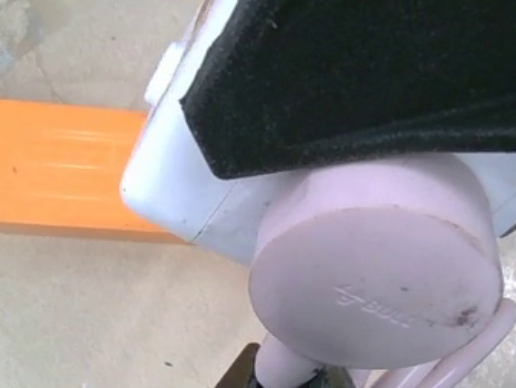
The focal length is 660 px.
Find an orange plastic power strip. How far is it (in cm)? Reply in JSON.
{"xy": [9, 163], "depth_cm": 25.7}
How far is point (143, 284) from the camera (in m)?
0.287
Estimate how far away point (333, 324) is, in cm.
9.6
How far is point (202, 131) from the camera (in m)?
0.087
